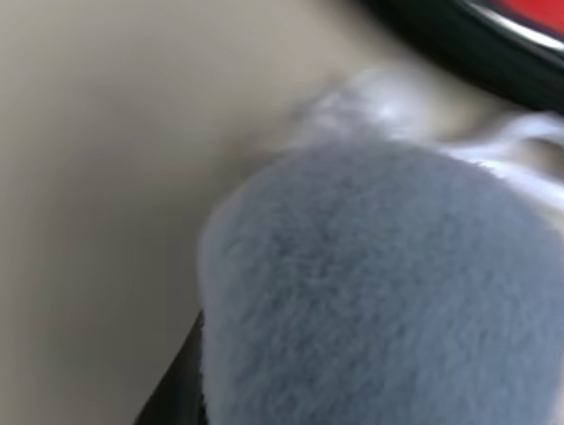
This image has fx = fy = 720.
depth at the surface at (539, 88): 16 cm
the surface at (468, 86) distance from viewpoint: 17 cm
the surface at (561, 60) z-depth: 16 cm
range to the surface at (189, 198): 16 cm
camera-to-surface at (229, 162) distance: 16 cm
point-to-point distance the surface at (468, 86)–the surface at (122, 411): 11 cm
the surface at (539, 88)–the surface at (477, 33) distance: 2 cm
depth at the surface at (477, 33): 16 cm
